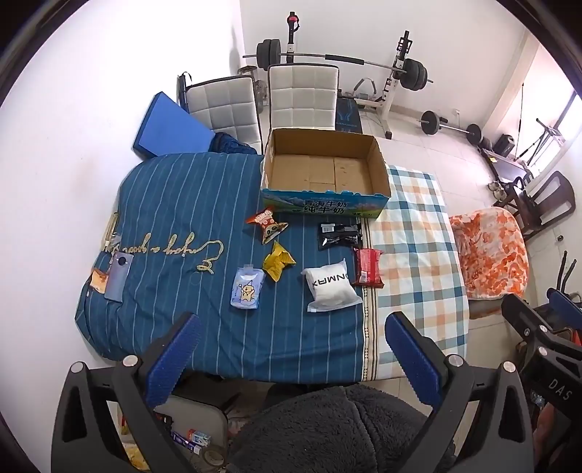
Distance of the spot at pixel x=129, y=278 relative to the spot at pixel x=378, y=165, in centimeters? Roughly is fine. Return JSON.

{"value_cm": 81}

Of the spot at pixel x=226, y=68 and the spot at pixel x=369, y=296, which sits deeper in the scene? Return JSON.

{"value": "spot at pixel x=226, y=68"}

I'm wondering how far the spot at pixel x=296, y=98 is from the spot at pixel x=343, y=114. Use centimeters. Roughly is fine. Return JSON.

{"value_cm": 78}

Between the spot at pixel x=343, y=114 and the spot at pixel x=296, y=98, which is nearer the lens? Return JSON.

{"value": "spot at pixel x=296, y=98"}

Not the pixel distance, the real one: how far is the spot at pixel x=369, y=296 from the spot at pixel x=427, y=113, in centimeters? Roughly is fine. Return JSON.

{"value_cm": 234}

